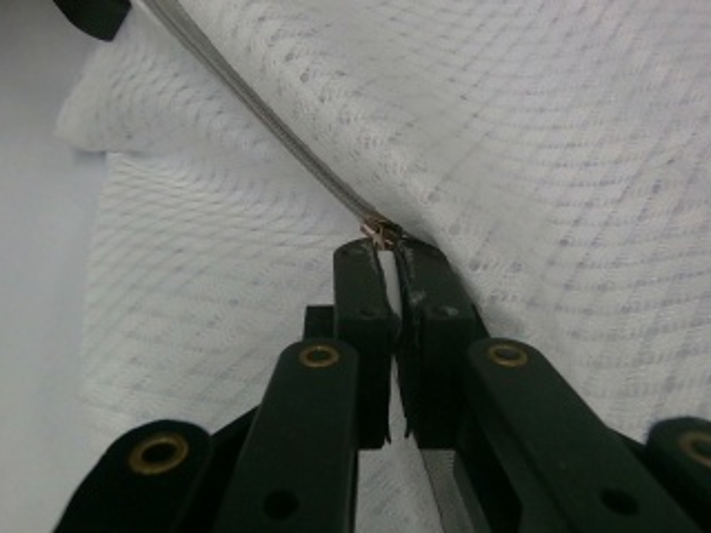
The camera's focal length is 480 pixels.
the zipper at <254, 101> or the surface at <378, 298> in front: the surface at <378, 298>
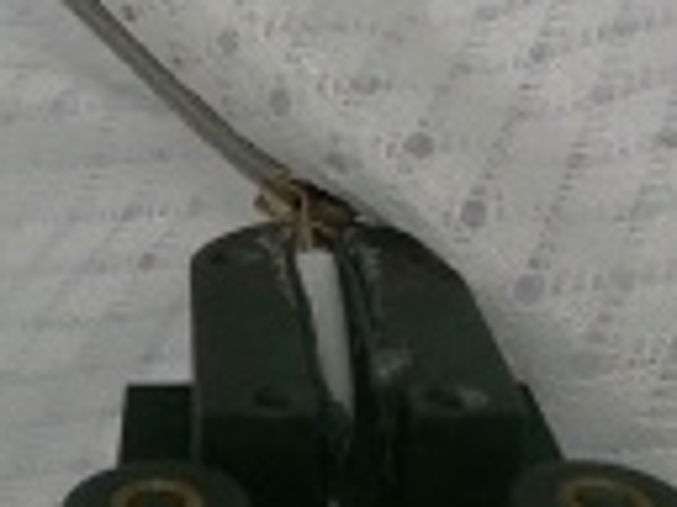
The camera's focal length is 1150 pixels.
the surface at <44, 55> or the surface at <647, 483> in front: the surface at <647, 483>
